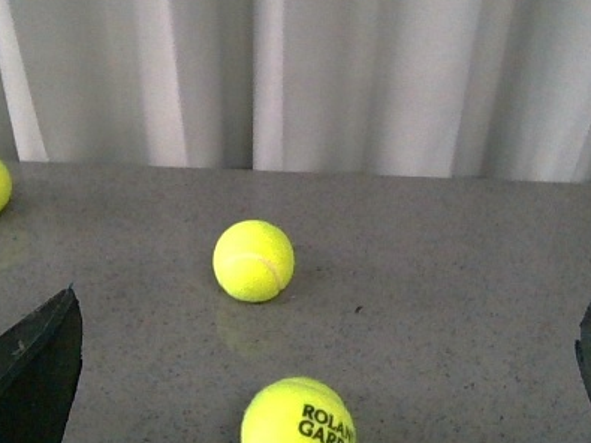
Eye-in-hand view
Q1. fingers to the yellow ball at pixel (x=298, y=437) how far
Roughly is fine.
A1. roughly 254 mm

